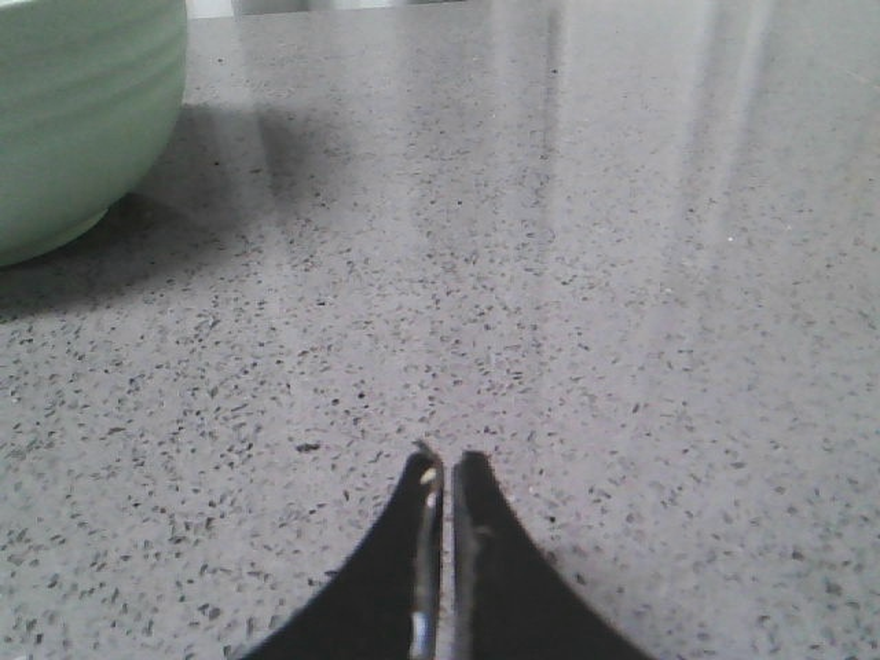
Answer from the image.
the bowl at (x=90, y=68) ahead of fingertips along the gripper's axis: 12.3 centimetres.
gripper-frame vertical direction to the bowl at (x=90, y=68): Up.
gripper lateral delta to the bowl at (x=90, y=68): Left: 10.7 centimetres.
